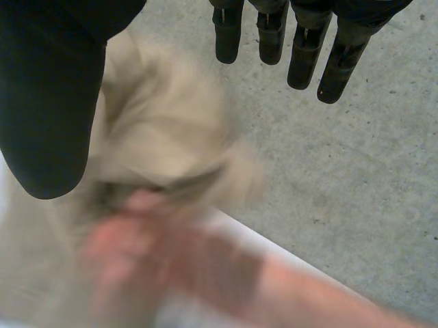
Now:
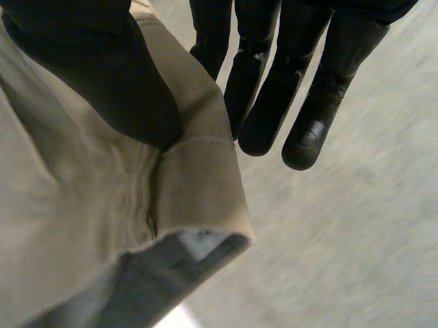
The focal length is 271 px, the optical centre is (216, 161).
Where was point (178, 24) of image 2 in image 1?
out of view
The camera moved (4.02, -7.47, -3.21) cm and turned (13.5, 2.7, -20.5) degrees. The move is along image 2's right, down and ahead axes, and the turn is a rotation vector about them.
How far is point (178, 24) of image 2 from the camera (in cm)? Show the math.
Match in image 1: out of view, so can't triangulate
Estimated depth ≈ 86.4 cm
